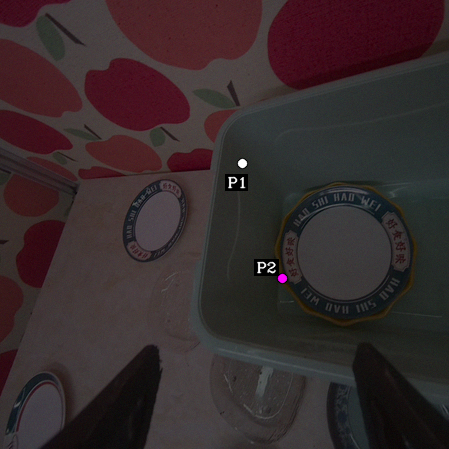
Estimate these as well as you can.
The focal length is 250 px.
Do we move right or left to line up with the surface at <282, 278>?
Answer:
right
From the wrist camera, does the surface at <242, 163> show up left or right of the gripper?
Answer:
left
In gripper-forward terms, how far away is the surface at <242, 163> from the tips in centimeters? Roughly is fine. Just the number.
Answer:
26
